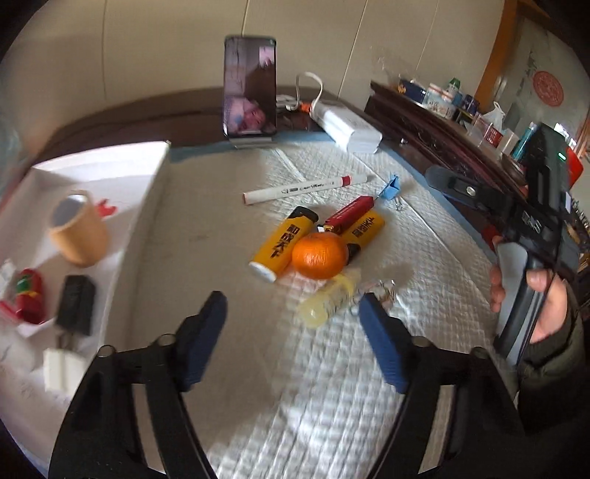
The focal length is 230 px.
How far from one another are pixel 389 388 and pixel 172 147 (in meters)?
0.36

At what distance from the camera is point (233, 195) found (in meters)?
0.22

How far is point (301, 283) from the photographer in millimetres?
170

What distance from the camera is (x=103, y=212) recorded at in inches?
6.78

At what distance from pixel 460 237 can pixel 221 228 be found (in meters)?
0.30

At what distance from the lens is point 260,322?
0.475ft

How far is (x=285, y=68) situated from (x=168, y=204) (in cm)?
62.6

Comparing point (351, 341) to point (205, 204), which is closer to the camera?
point (351, 341)

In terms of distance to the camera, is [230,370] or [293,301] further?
[293,301]

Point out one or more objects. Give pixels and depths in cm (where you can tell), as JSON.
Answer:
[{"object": "marker", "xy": [306, 188], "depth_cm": 23.6}, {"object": "white tray", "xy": [136, 236], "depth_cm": 13.3}, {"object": "pale yellow tube", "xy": [328, 300], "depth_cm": 14.4}, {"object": "tape roll", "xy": [79, 236]}, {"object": "red lighter", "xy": [349, 214], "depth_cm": 20.8}]

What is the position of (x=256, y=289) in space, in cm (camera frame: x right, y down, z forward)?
(-2.5, 3.5, 16.0)

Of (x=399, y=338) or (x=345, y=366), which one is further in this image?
(x=345, y=366)

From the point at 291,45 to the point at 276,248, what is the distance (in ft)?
2.22

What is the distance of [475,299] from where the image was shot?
0.19 m

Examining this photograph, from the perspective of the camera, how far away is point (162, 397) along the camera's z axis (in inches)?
1.78

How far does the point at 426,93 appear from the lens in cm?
57.9

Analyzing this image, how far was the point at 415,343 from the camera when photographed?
2.76 inches

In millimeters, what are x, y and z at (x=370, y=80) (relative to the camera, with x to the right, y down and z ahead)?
(309, -629, 690)
